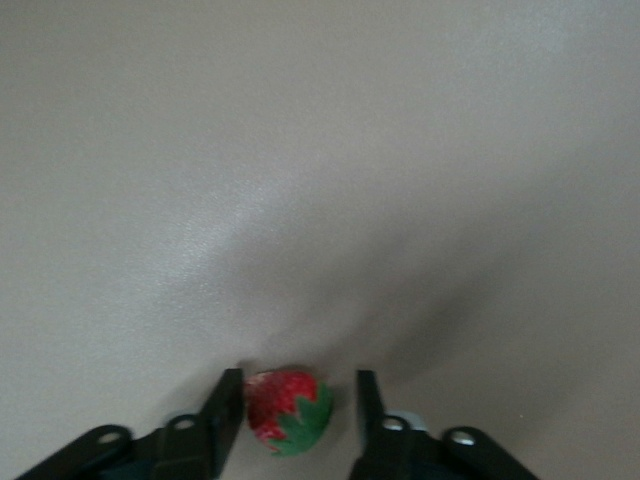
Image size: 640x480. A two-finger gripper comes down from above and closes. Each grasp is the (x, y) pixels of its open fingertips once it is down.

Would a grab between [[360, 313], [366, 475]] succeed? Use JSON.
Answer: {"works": false, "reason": "misses"}

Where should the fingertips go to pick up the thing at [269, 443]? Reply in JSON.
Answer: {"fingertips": [[217, 399], [355, 408]]}

